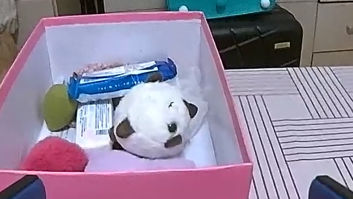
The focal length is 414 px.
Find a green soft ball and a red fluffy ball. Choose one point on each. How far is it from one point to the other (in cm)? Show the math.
Green soft ball: at (59, 104), depth ≈ 45.5 cm
Red fluffy ball: at (56, 157), depth ≈ 38.0 cm
Difference in the image plane ≈ 4.9 cm
Depth difference = 45.5 - 38.0 = 7.5 cm
Straight-line distance = √(difference in the image plane² + depth difference²) = √(4.9² + 7.5²) = 9.0 cm
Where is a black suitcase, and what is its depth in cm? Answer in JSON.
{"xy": [260, 38], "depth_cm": 108.9}
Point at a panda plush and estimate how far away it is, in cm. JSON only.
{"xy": [155, 126], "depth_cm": 36.3}
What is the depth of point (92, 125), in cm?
44.2
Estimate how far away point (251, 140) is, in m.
0.46
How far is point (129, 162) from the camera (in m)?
0.37
